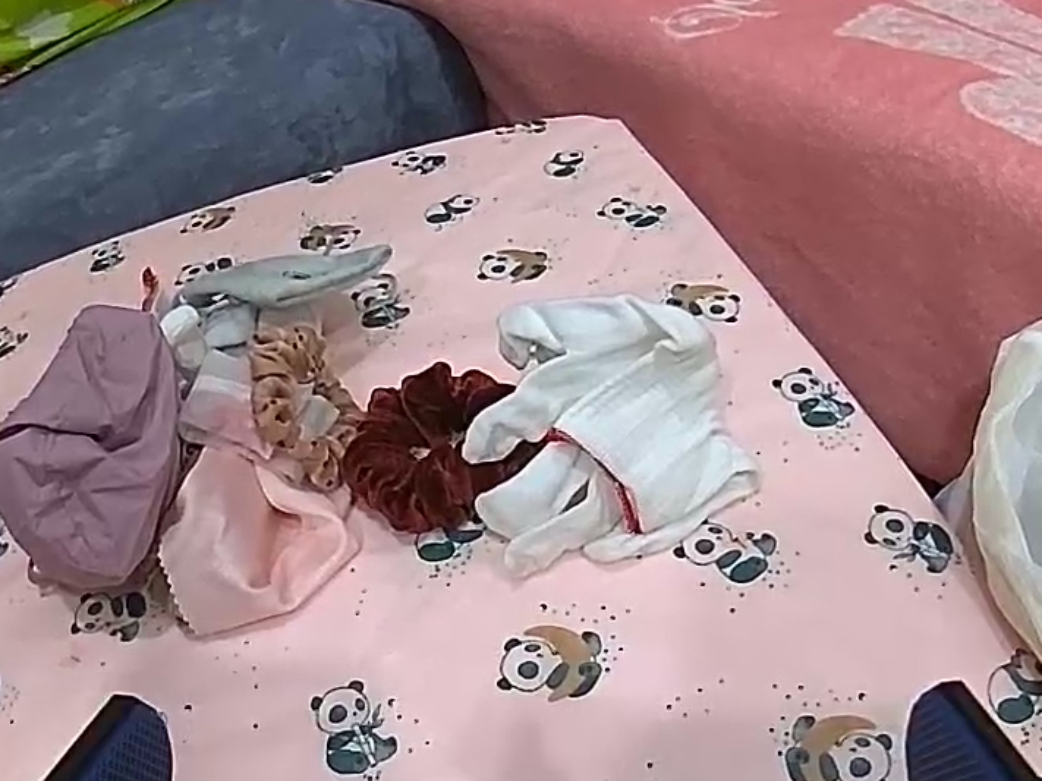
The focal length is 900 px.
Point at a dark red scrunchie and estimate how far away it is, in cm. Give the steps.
Location: (402, 465)
Endpoints: (367, 507), (498, 381)
Apparent size = √((498 - 367)² + (507 - 381)²) = 182 px
True size ≈ 7.4 cm
Distance from the camera = focal length × true size / apparent size = 900 × 7.4 / 182 = 36.6 cm
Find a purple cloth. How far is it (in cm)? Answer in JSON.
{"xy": [76, 472], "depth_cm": 28.8}
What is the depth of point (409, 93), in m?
0.79
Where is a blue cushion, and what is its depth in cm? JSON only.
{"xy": [246, 88], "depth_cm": 72.5}
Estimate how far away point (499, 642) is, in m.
0.31
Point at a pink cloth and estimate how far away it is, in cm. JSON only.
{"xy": [956, 109], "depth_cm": 44.6}
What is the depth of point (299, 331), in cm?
36.6
